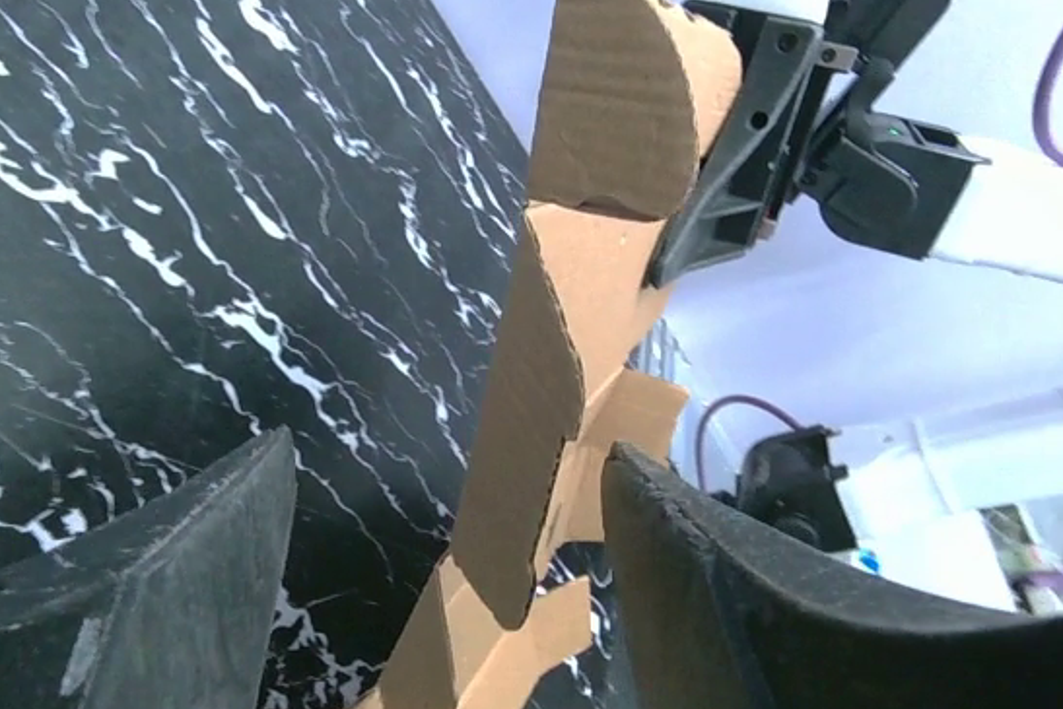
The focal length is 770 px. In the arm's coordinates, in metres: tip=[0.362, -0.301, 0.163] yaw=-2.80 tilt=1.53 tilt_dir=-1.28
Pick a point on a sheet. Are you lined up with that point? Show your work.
Sheet: at (568, 335)
Spot straight below the gripper: (443, 455)
Error right in the picture: about -0.004 m
Error up in the picture: about 0.014 m
Picture right, in the arm's axes = (cos(yaw), sin(yaw)) = (cos(-2.80), sin(-2.80)) = (-0.942, -0.335)
Picture up, in the arm's axes = (-sin(yaw), cos(yaw)) = (0.335, -0.942)
Move = error right * picture right + error up * picture up = -0.004 * (-0.942, -0.335) + 0.014 * (0.335, -0.942) = (0.008, -0.012) m
Target = tip + move = (0.362, -0.301) + (0.008, -0.012) = (0.370, -0.313) m
Length of the move = sqrt(0.008^2 + (-0.012)^2) = 0.014 m
Lined up (within 0.02 m)? 0.014 < 0.02, so yes
